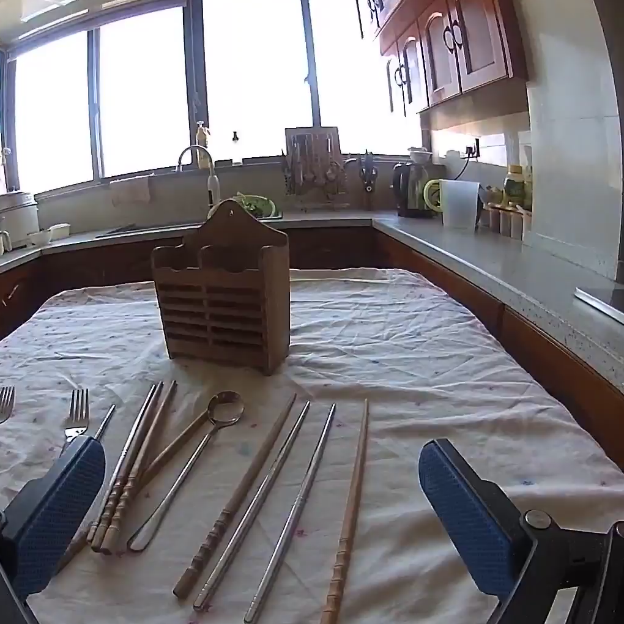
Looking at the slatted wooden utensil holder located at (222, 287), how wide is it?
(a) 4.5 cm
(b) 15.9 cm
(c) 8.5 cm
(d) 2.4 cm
(b)
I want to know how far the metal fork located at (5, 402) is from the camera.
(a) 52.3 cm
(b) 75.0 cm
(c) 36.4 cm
(c)
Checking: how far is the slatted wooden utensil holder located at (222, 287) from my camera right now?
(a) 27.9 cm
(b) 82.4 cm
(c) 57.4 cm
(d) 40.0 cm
(d)
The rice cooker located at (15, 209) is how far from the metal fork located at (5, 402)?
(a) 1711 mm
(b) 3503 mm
(a)
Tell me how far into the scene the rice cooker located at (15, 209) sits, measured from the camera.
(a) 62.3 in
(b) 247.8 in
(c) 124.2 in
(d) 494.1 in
(a)
